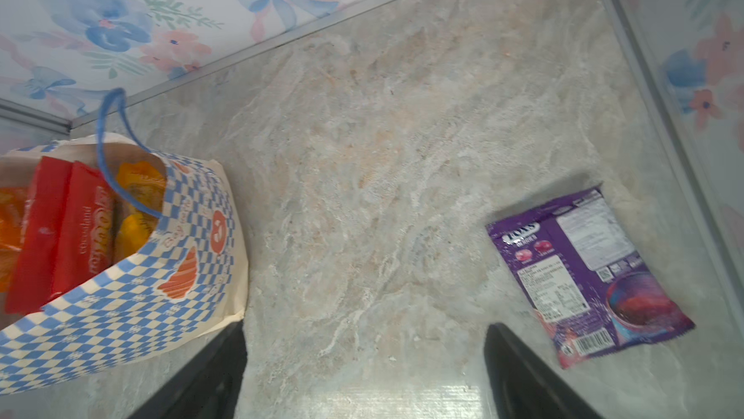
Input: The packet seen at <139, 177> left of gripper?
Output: Yes.
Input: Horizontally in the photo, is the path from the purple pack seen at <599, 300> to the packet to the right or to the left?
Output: left
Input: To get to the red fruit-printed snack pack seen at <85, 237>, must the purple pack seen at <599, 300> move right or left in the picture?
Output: left
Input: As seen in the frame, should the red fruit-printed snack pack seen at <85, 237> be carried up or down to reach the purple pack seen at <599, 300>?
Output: down
